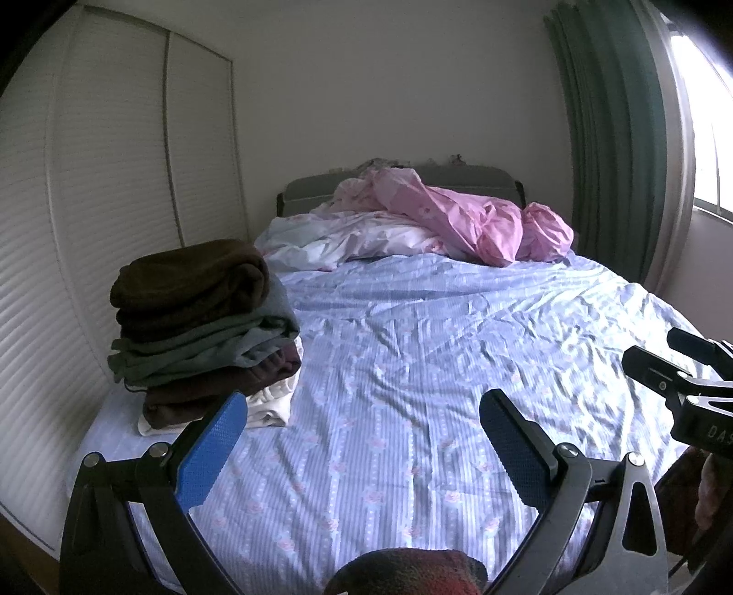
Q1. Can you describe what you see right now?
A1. A bedroom with a striped sheet on a bed, a folded stack of dark and light fabrics on the left, crumpled pink and white bedding by the headboard, and a curtained window on the right, with gripper parts in the foreground.

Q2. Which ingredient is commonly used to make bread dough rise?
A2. Yeast

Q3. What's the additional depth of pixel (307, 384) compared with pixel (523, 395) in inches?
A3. That's about 3.9 in.

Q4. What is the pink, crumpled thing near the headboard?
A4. Bedding, like a blanket or duvet

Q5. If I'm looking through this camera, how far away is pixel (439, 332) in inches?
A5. 24.5 in from the camera.

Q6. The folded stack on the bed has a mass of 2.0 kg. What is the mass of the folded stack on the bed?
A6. The folded stack has a mass of 2.0 kg.

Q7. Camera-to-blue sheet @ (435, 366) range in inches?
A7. About 20.8 in from the camera.

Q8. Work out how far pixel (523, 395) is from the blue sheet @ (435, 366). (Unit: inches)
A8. I'd say 7.1 in.

